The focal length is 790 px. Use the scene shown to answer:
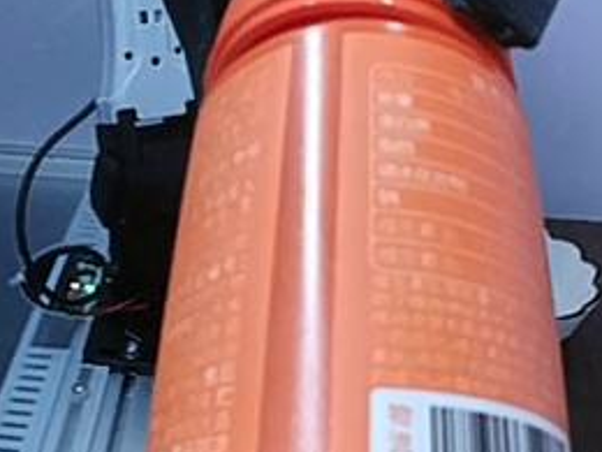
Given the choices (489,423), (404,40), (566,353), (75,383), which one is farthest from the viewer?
(566,353)

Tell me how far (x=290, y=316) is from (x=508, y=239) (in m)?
0.027

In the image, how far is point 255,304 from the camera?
80mm

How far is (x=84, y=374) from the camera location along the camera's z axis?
513 mm

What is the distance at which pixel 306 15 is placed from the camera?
103 mm

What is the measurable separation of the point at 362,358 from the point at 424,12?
5.0cm

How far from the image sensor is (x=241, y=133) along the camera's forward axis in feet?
0.312

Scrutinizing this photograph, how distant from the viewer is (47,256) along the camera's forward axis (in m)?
0.621

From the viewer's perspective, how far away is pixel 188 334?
0.277ft

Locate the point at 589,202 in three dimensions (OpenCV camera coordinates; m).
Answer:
(0.308, -0.024, 0.804)

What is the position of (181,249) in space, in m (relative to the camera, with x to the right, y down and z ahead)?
(-0.014, 0.003, 0.095)

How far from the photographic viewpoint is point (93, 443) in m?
0.463

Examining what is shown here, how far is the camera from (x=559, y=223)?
0.749m

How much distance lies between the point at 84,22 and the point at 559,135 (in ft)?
1.582

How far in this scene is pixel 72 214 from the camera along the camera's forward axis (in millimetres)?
685

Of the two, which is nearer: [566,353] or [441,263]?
[441,263]

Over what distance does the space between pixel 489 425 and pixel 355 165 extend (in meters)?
0.031

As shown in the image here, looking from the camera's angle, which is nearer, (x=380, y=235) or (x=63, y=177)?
(x=380, y=235)

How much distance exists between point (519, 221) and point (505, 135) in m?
0.013

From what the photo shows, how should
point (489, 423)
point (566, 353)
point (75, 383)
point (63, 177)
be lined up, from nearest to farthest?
point (489, 423)
point (75, 383)
point (566, 353)
point (63, 177)

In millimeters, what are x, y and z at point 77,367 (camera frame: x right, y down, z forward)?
(-153, 97, 518)

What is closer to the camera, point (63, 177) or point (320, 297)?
point (320, 297)

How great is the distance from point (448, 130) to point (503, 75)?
0.069 ft
